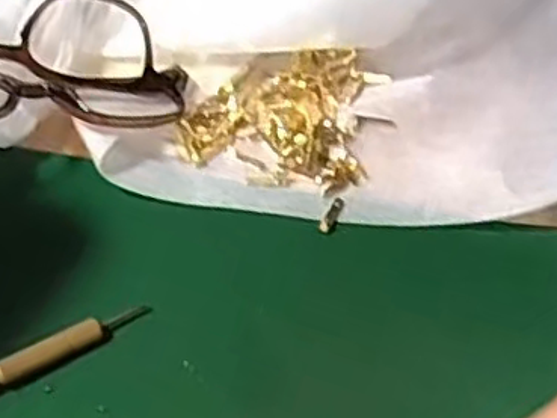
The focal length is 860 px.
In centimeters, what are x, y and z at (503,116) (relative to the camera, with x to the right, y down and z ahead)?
(10.3, -4.2, 40.1)

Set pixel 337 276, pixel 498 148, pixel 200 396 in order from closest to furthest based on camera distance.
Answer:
1. pixel 200 396
2. pixel 337 276
3. pixel 498 148

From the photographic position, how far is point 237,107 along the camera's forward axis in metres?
0.407

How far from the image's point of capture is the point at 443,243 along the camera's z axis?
37.0cm

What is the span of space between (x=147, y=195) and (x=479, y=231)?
0.143m

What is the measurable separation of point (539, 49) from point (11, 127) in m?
0.248

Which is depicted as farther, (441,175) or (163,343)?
(441,175)

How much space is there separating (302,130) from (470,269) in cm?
9.9

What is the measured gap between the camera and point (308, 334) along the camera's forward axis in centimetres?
33.8

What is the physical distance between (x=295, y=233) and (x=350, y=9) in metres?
0.102

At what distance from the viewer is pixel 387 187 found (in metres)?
0.386

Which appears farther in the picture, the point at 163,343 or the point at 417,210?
the point at 417,210

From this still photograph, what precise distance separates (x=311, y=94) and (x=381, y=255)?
9.7cm

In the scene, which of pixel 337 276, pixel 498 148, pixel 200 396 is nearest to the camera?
pixel 200 396

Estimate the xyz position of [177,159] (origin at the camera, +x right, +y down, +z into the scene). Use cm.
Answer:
(-4.5, -2.2, 38.5)

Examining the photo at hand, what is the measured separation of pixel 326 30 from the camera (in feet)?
1.277

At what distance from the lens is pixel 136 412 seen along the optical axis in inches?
12.24

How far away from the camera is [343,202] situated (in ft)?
1.239

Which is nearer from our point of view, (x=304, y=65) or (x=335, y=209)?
(x=335, y=209)

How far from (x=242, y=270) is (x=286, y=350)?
3.9 cm

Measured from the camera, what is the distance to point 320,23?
38.6cm

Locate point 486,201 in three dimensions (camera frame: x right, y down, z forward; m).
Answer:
(0.089, -0.003, 0.371)

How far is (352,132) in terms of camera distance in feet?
1.312
